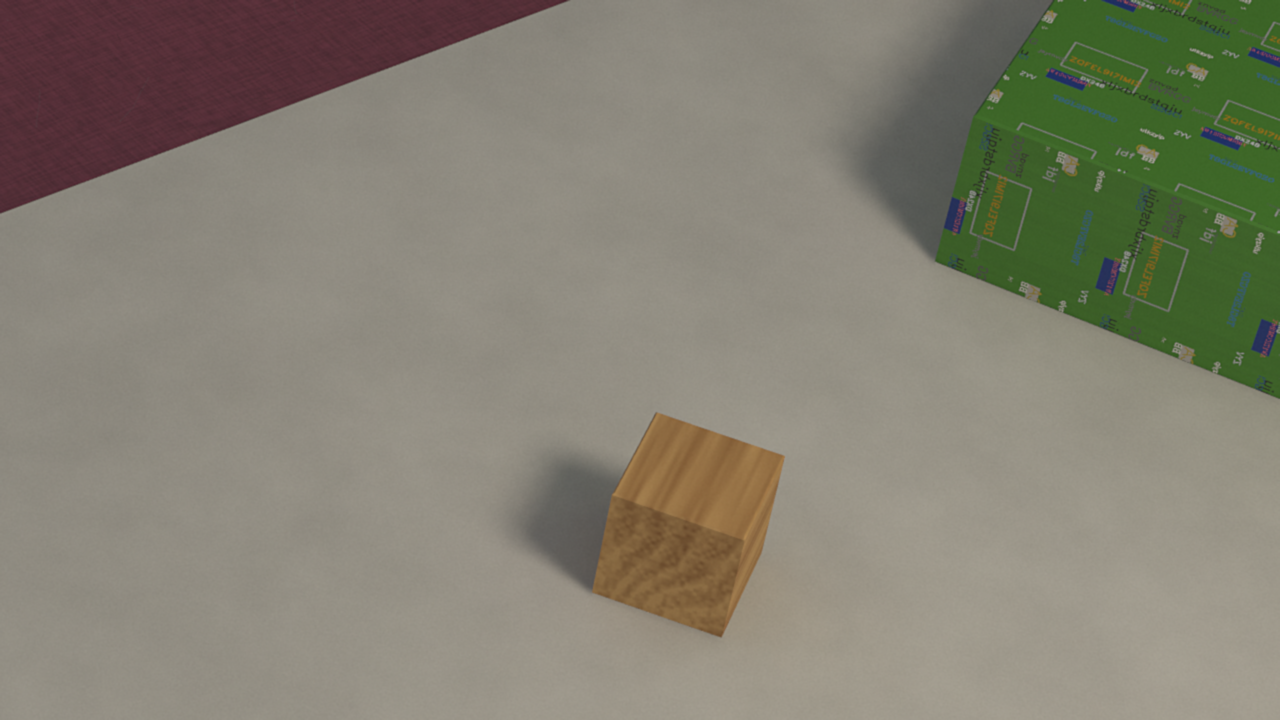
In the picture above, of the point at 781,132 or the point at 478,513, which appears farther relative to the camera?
the point at 781,132

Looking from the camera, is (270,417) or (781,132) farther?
(781,132)

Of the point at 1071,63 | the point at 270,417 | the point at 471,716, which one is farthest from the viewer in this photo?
the point at 1071,63

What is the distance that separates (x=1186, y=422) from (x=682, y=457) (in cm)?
19.0

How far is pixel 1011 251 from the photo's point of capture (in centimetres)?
116.8

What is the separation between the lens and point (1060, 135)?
114.4cm

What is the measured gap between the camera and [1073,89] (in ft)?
3.82

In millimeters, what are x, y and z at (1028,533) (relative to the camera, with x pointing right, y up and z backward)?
(114, -51, -1092)

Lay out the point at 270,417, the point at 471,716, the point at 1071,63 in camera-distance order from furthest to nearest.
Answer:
the point at 1071,63, the point at 270,417, the point at 471,716

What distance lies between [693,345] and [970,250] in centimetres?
10.2

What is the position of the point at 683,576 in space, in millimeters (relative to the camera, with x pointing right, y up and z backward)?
(12, -60, -1028)

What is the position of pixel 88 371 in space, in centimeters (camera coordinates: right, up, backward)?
(-16.1, -0.3, -108.2)

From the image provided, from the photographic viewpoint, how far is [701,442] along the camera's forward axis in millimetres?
1041

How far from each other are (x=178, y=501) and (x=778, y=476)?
0.17 m

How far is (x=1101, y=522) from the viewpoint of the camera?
3.611 feet

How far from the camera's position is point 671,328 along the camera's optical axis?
44.82 inches

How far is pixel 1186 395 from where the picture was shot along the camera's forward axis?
1152mm

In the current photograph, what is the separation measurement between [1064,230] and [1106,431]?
67 millimetres

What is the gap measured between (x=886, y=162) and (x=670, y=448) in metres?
0.22

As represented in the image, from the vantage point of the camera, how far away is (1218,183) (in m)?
1.14

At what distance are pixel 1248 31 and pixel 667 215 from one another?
20.0cm

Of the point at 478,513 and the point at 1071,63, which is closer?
the point at 478,513

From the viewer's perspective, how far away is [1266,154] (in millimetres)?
1154
